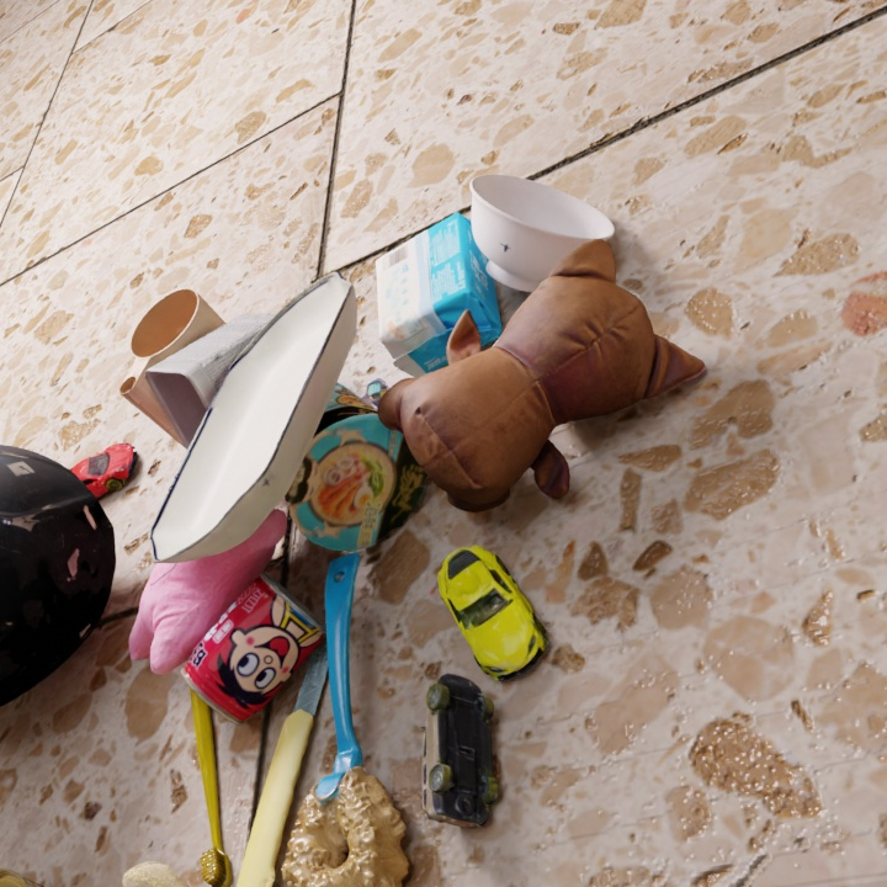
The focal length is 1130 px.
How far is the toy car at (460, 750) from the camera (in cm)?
68.2
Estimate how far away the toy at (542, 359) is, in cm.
77.7
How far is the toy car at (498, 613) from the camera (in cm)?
73.8
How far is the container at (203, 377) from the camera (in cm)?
99.2
